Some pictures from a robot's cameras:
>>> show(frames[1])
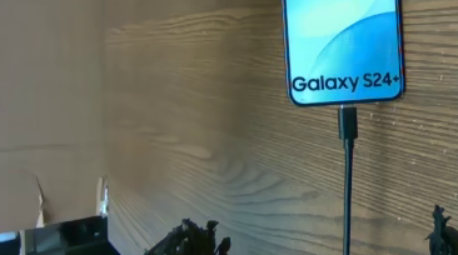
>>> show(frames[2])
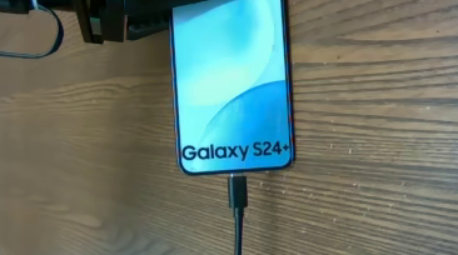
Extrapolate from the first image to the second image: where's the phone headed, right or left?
left
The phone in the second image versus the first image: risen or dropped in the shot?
dropped
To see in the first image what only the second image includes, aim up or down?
up
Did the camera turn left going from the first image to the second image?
no
